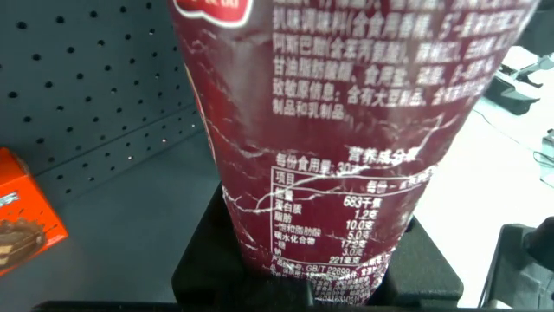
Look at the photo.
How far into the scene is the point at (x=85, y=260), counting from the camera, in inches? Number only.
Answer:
9.7
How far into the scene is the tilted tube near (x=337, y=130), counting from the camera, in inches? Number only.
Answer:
1.6
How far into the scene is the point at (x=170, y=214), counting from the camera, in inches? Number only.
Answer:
11.9
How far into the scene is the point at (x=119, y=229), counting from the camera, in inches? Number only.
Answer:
10.8
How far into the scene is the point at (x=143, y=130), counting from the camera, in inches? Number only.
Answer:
12.8
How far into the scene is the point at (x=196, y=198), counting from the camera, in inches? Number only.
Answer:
12.9
